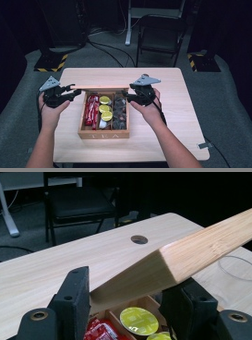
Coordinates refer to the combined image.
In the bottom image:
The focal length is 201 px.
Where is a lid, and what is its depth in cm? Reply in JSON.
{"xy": [213, 246], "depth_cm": 7.3}
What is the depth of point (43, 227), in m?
1.843
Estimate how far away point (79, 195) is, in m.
1.350
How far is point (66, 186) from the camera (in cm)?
209.2
